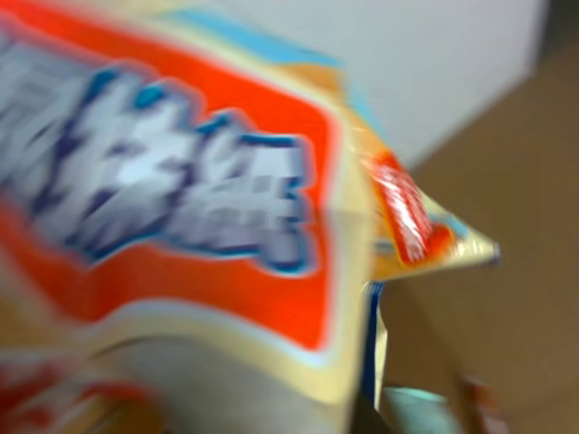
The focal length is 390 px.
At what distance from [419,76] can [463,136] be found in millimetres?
278

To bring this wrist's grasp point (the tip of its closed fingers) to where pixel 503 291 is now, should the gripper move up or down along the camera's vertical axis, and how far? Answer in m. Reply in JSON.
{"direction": "down", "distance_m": 0.081}

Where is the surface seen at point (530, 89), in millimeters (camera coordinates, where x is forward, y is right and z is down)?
(578, 361, -191)

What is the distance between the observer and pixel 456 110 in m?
0.549

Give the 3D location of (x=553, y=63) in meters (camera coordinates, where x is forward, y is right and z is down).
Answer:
(0.564, 0.387, -0.226)

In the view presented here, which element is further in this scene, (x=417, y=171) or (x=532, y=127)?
(x=417, y=171)

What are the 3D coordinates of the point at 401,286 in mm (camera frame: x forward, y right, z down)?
(675, 193, 120)

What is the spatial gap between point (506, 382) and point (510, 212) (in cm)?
27.0

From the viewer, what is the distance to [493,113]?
0.601 metres

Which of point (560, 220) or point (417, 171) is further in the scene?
point (417, 171)

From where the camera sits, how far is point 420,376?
503 mm

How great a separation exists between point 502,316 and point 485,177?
0.220 m

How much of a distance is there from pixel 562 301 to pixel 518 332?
3.09 inches

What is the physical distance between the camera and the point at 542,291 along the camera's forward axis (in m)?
0.582

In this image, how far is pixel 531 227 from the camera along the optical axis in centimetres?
58.4

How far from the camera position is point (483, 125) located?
60.9 cm

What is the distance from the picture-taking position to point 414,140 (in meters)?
0.554

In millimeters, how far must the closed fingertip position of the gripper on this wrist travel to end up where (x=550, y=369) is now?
660

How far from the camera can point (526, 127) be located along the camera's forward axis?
0.582m

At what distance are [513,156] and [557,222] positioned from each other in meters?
0.117

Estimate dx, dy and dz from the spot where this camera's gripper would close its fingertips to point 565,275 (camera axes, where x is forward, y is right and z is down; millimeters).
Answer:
(474, 406, 52)

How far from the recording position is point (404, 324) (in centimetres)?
58.3

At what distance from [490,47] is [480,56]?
0.012 metres
